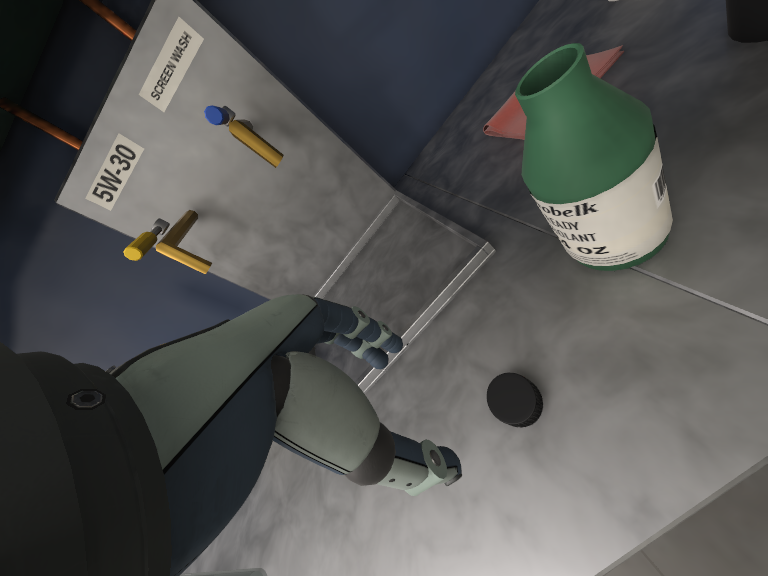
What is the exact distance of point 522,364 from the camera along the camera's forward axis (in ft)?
0.970

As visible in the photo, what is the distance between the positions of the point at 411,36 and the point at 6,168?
2.585ft

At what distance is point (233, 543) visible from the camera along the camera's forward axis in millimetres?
519

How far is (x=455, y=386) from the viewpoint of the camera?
340 mm

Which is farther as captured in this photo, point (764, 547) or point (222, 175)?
point (764, 547)

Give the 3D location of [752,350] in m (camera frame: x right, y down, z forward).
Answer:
(0.257, 0.044, 0.192)

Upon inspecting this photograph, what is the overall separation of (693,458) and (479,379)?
0.167 metres

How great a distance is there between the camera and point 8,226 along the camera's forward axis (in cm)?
51.4

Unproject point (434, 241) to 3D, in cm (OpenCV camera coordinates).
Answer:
(9.0, -8.3, 48.8)

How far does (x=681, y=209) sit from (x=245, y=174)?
2.061 feet

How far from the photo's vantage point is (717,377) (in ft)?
0.647

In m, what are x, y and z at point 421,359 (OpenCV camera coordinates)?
(0.054, 0.103, 0.397)

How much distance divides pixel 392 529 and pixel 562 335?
289 millimetres

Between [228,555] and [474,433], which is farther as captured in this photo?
[228,555]

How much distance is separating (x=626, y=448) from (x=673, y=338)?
9.6 cm

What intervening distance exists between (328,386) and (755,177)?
1.250 feet

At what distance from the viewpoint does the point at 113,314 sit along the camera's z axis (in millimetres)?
650

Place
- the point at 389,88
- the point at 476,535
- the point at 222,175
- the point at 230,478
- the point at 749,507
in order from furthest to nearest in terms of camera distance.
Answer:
the point at 749,507
the point at 389,88
the point at 222,175
the point at 476,535
the point at 230,478

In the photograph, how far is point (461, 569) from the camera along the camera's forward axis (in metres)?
0.253

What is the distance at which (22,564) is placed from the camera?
0.026 m

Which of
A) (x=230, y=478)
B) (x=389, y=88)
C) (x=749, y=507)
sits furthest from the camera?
(x=749, y=507)

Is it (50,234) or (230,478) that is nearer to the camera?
(230,478)

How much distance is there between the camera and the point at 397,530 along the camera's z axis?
0.311m
